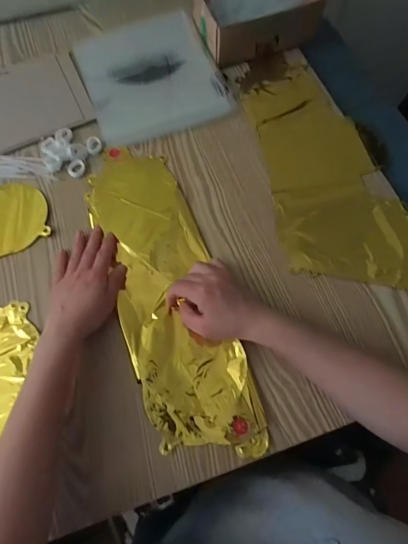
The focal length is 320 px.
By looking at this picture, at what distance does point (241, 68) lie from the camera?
53.2 centimetres

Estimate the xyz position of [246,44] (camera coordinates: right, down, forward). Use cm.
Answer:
(7.2, -38.2, 52.2)

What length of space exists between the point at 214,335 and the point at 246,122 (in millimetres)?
339

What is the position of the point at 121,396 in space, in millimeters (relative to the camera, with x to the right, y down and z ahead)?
(-96, 144, 383)

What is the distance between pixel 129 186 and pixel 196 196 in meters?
0.100

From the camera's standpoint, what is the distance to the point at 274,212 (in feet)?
1.487

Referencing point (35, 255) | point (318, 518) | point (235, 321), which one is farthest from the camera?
point (35, 255)

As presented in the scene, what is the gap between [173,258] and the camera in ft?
1.419

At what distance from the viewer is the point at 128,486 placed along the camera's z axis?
1.185ft

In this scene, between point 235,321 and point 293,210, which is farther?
point 293,210

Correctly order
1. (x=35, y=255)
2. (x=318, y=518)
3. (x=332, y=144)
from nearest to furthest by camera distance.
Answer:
(x=318, y=518) < (x=35, y=255) < (x=332, y=144)

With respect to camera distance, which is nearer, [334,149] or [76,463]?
[76,463]

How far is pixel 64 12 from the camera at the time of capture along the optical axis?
56.4cm

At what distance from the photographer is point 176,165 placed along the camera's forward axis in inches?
18.80

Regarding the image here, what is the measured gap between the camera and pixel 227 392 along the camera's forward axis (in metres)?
0.379

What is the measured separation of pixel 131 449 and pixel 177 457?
0.168 ft

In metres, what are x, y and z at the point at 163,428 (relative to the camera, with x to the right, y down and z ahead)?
(-0.046, 0.173, 0.373)

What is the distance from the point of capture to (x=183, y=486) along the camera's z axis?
361mm

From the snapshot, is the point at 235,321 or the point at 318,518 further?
the point at 235,321

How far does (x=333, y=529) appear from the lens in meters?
0.263

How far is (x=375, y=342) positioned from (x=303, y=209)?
0.190 metres

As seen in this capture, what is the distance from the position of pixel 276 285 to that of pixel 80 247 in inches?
10.32

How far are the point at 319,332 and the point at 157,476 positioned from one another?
24.2 cm
